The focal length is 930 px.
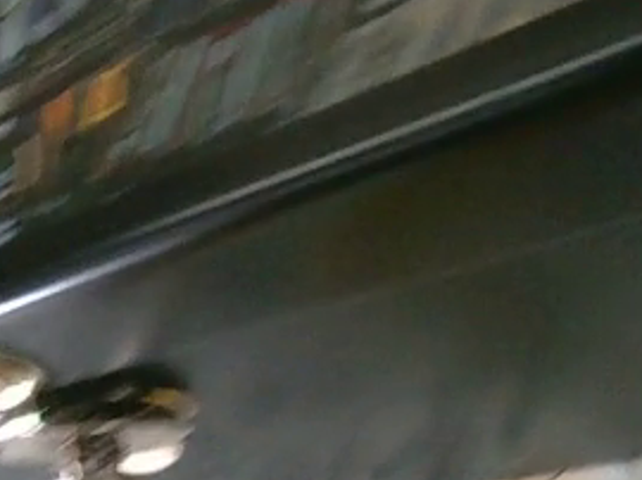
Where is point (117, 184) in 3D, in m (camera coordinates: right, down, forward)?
(-0.014, -0.004, 0.065)

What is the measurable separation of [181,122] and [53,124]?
14mm

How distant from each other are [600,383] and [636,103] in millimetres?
49

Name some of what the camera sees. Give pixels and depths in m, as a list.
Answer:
- metal latch [15,405]: 0.082 m

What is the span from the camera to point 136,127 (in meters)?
0.07

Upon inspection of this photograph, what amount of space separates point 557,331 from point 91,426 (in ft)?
0.14

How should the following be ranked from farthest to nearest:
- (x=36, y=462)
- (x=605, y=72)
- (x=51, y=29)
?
(x=36, y=462) → (x=51, y=29) → (x=605, y=72)

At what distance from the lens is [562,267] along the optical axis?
0.07 metres

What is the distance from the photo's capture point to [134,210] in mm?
63

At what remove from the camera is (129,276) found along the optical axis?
0.07 meters

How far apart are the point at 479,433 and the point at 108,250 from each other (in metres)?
0.06

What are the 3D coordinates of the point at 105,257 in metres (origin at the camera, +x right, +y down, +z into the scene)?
(-0.015, 0.001, 0.063)

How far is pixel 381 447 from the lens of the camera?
0.11 m

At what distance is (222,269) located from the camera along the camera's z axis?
65mm

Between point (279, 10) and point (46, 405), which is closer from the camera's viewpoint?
point (279, 10)

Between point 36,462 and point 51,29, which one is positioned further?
point 36,462

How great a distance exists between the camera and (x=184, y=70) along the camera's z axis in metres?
0.07

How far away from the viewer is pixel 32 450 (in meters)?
0.10
